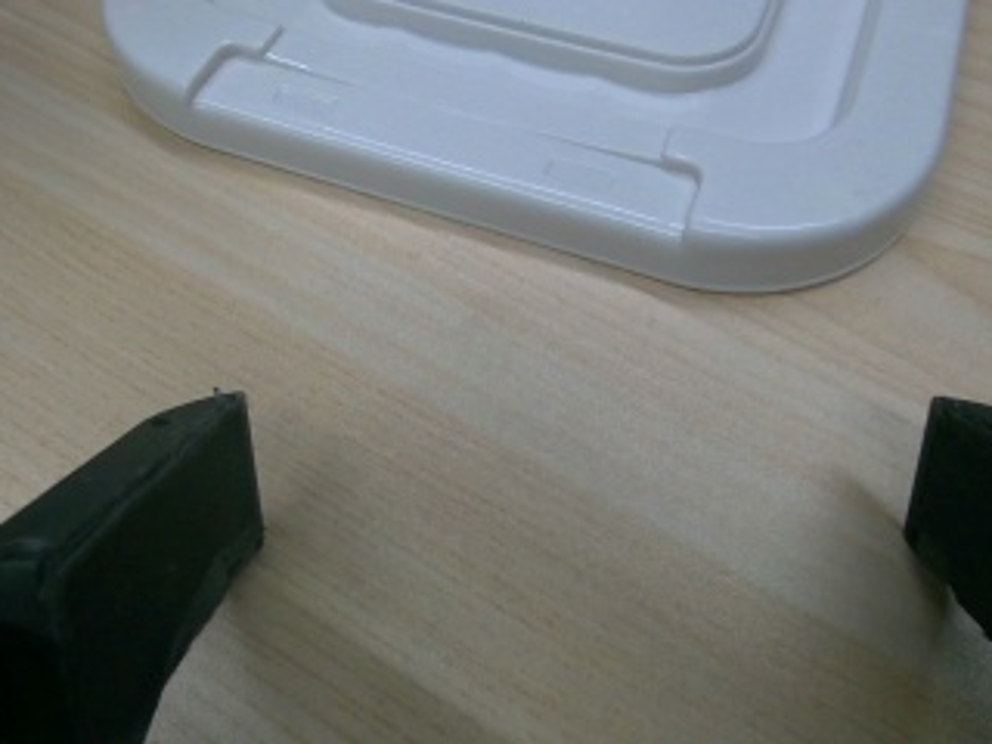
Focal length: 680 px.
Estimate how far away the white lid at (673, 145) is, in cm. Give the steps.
Real size ≈ 13.2 cm
Edge pixels: (209, 145), (940, 145)
Size in pixels = 940 - 209 = 731 px
Depth = focal length * real size / size in pixels = 680 * 13.2 / 731 = 12.3 cm
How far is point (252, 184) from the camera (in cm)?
12.7
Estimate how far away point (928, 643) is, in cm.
9.0
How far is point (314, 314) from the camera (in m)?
0.114
